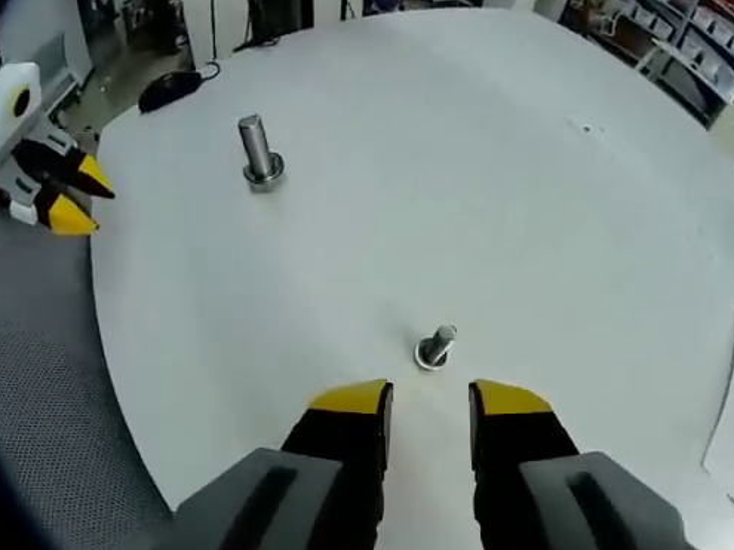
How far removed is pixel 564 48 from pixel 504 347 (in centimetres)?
72.3

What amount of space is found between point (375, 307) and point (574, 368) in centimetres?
15.1

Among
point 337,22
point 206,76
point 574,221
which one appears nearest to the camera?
point 574,221

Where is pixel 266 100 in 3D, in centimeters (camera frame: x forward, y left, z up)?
(33.3, 13.4, 21.1)

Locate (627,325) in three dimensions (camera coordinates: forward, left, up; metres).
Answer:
(0.193, -0.213, -0.049)

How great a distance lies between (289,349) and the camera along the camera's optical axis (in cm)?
19.9

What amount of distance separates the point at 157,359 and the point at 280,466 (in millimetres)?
182

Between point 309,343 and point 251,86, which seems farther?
point 251,86

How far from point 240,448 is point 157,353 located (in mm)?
95

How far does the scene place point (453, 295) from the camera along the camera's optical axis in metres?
0.213

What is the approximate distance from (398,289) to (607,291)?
0.587 ft

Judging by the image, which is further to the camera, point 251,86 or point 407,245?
point 251,86

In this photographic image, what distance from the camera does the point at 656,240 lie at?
22.9 cm

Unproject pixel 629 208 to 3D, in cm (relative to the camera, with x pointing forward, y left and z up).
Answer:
(24.9, -28.5, 6.8)

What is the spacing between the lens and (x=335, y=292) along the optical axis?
8.53 inches

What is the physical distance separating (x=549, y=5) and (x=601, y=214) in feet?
13.001

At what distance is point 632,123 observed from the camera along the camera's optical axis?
334mm

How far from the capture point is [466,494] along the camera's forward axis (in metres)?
0.152

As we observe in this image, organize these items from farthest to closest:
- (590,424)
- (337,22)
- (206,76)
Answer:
(337,22), (206,76), (590,424)

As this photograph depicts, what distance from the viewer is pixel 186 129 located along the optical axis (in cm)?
31.6

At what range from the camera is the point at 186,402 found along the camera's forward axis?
0.180 m

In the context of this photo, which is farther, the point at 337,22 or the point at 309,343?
the point at 337,22

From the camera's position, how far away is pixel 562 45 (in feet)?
1.583
